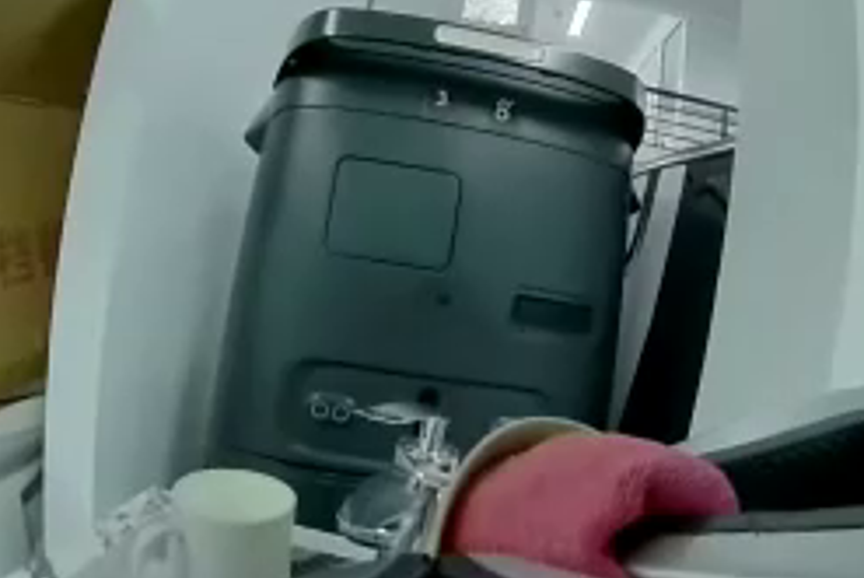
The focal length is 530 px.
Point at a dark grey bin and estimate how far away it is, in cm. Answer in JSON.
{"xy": [435, 250], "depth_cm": 64.5}
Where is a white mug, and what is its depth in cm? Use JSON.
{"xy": [229, 537], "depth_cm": 30.5}
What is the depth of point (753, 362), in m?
0.495
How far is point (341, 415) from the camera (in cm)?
64.5
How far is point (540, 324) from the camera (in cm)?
66.7
